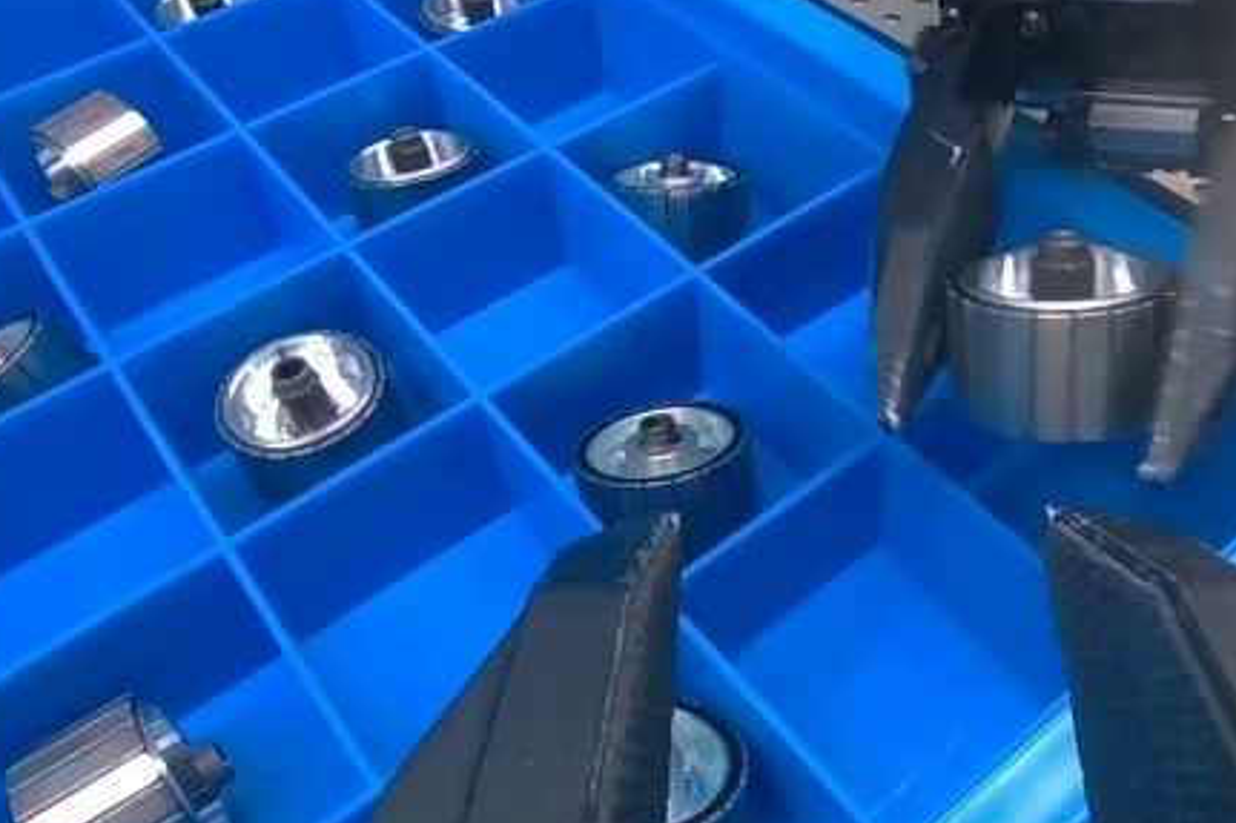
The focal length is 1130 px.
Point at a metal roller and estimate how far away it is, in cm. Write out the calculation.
Location: (1059, 336)
Endpoints: (947, 336), (1165, 336)
Apparent size = 1165 − 947 = 218 px
Actual size ≈ 3.2 cm
Distance from the camera = focal length × actual size / apparent size = 1130 × 3.2 / 218 = 16.6 cm
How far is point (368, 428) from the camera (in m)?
0.229
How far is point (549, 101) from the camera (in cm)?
31.6
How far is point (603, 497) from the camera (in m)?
0.210
